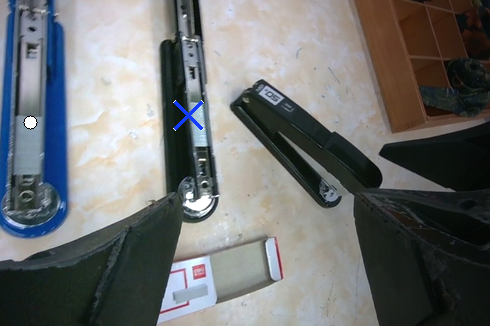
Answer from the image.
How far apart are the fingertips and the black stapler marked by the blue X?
11.5 cm
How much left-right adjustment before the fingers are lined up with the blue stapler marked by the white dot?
left by 14.4 cm
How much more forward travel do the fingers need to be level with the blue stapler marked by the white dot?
5.1 cm
